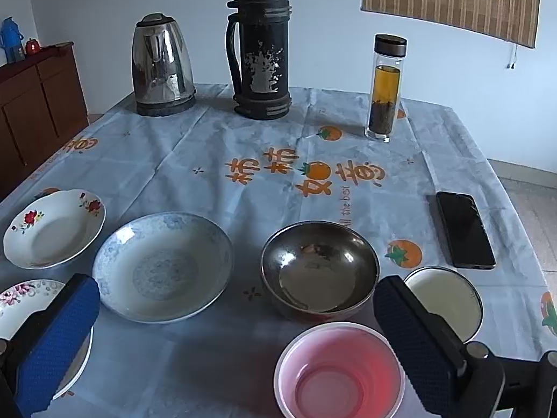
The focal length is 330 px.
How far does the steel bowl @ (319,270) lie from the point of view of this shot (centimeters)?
35 cm
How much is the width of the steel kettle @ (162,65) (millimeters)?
149 mm
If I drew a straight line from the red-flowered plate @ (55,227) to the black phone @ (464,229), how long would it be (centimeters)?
65 cm
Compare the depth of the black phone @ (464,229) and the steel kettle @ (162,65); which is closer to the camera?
The black phone
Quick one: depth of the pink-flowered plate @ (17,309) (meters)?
0.34 m
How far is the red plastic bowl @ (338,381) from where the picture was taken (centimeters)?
28 cm
